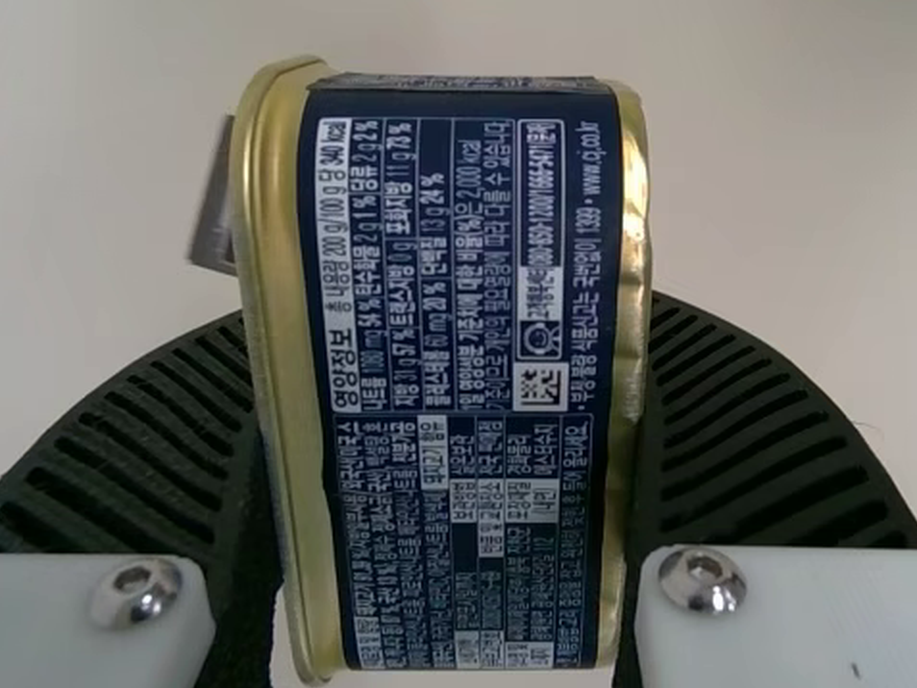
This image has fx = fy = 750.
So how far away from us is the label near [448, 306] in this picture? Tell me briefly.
Its depth is about 9.1 centimeters.
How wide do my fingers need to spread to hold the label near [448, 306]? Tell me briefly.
The label near [448, 306]: about 3.6 centimeters.
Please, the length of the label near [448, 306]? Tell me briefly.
It measures roughly 8.2 centimeters.
